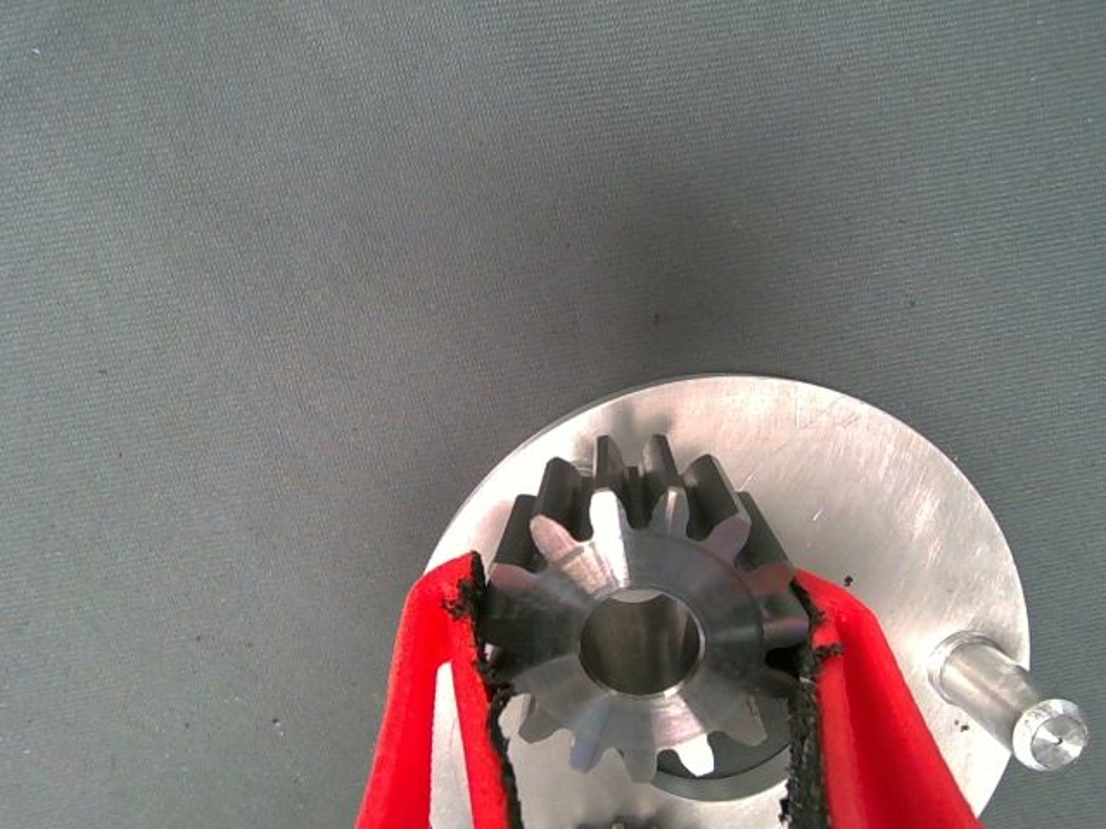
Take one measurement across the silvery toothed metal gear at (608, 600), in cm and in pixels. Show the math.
Physical span ≈ 3.8 cm
Edges: (491, 569), (786, 647)
Span in pixels = √((786 - 491)² + (647 - 569)²) = 305 px
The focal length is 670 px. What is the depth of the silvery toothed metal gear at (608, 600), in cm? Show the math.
Distance from the camera = focal length · physical span / span in pixels = 670 · 3.8 / 305 = 8.3 cm
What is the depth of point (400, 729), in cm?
7.0
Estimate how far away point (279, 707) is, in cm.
14.1
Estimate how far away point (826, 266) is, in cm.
13.3
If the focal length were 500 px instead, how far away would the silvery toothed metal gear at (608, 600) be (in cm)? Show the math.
Distance from the camera = focal length · physical span / span in pixels = 500 · 3.8 / 305 = 6.2 cm
